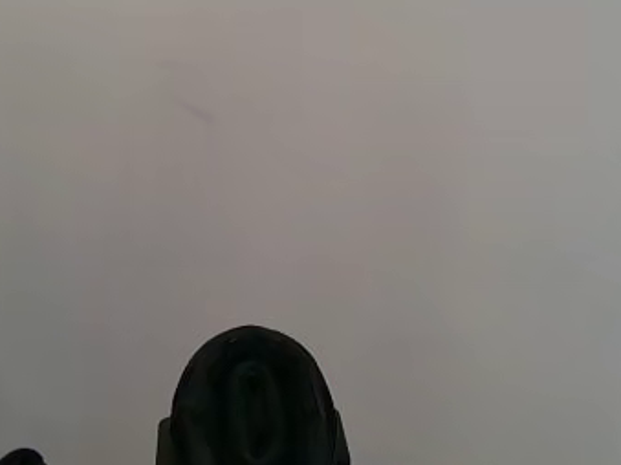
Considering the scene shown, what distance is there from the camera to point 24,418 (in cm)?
58.2

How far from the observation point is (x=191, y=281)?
0.486 metres

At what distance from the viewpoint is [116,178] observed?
0.504 meters

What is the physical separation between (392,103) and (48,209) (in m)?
0.285

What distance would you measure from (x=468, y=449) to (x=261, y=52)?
260 mm

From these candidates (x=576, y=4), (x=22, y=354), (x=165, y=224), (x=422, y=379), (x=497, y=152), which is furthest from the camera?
(x=22, y=354)

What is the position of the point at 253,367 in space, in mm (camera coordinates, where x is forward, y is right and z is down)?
(153, -12, 29)

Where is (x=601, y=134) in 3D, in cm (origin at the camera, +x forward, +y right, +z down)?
(36.2, 13.9, -4.7)

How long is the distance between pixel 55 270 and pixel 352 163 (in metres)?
0.262

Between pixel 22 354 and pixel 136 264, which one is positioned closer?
pixel 136 264

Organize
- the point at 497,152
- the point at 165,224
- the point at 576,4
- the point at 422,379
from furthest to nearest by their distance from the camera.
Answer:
the point at 165,224, the point at 422,379, the point at 497,152, the point at 576,4

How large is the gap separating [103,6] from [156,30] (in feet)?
0.167

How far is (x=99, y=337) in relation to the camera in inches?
20.92

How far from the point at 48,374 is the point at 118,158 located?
0.629ft

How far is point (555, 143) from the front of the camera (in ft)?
1.219

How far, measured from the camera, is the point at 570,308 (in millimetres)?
380

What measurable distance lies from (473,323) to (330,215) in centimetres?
10.1

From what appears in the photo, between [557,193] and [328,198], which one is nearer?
[557,193]

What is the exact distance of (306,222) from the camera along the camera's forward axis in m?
0.441

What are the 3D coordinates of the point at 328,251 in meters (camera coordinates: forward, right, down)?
(0.436, 0.010, 0.011)

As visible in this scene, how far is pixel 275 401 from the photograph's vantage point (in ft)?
0.492

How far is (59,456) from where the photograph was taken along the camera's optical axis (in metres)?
0.568

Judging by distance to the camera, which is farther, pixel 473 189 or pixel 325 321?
pixel 325 321
